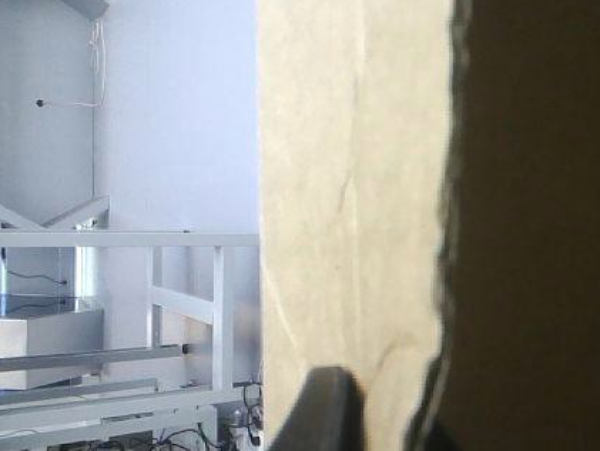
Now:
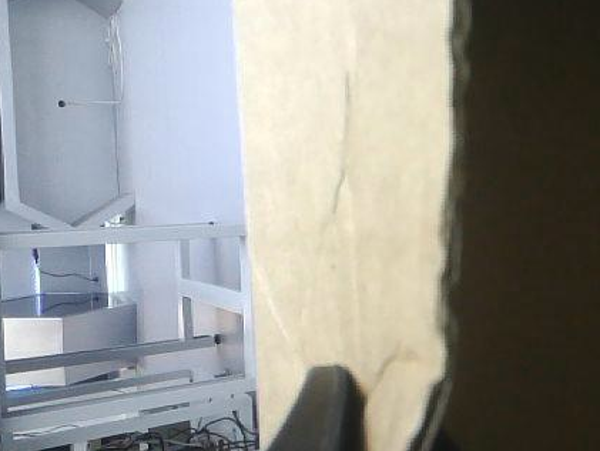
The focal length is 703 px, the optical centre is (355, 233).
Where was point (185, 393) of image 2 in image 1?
[150, 402]
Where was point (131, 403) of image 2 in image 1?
[93, 410]
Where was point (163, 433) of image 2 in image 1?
[124, 442]
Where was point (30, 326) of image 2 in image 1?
out of view
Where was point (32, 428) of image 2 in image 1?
out of view
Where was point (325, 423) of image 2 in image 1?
on the gripper
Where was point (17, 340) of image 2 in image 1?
out of view
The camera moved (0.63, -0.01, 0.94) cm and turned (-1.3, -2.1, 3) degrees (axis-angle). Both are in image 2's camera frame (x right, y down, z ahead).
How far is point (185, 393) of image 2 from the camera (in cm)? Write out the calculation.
Same point in image 1: (150, 402)
Lens distortion: small
With the camera's turn undone = (150, 402) rotated by (1.3, 2.1, -3) degrees = (187, 393)
Parallax in x = 187 - 185 = 2 px, too small to triangulate
Depth ≈ 346.3 cm
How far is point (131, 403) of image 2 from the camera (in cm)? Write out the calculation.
Same point in image 1: (93, 410)
Lens distortion: small
With the camera's turn undone = (93, 410) rotated by (1.3, 2.1, -3) degrees = (132, 404)
Parallax in x = 132 - 131 = 1 px, too small to triangulate
Depth ≈ 333.7 cm
